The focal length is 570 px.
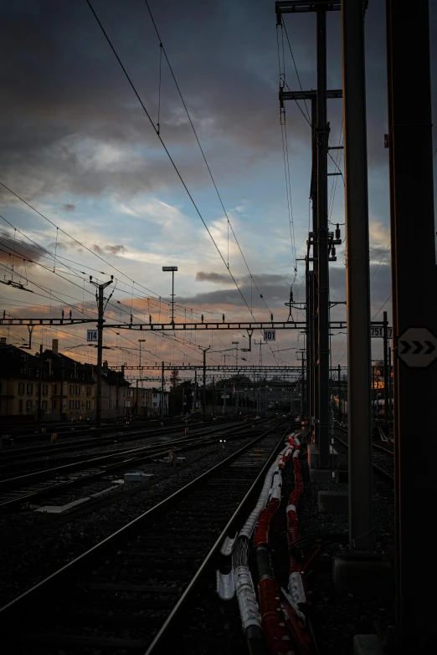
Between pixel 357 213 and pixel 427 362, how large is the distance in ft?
8.78

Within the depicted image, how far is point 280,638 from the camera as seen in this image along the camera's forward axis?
16.1ft

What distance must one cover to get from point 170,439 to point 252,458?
12.1 meters

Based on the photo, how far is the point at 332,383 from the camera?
7050 cm

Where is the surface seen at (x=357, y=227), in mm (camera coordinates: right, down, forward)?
(1634, -1168, 6668)

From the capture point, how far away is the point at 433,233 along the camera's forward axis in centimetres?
463

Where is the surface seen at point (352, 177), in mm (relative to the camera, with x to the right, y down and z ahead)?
(1569, -1761, 6688)

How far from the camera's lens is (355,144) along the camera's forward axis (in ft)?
21.8

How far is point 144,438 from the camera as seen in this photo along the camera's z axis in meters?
35.9

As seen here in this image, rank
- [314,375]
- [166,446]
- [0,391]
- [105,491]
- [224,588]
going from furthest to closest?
[0,391], [166,446], [314,375], [105,491], [224,588]

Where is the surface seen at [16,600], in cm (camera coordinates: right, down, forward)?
(-200, 270, 563)

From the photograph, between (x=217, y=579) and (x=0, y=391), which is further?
(x=0, y=391)

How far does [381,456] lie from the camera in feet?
85.2

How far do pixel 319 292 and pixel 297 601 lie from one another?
9.86 meters

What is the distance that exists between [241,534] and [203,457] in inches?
586

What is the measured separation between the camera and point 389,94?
4.89m

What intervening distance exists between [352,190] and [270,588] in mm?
4581

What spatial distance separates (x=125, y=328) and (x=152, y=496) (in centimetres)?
2525

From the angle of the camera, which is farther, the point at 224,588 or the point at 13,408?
the point at 13,408

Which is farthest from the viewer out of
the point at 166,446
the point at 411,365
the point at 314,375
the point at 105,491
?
the point at 166,446

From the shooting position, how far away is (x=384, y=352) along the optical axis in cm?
4259

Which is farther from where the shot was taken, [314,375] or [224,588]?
[314,375]

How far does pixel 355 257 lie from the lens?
6.69 meters
